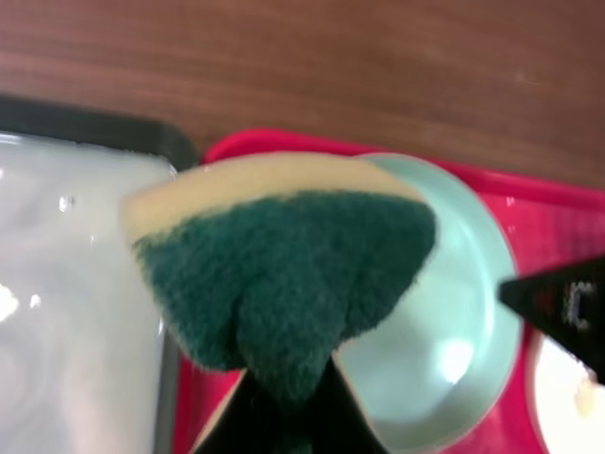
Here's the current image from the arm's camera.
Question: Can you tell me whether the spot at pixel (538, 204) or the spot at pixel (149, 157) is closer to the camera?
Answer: The spot at pixel (149, 157)

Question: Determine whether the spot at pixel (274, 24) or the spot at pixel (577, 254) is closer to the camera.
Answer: The spot at pixel (274, 24)

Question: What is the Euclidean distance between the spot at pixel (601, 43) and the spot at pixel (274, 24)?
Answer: 13.0 inches

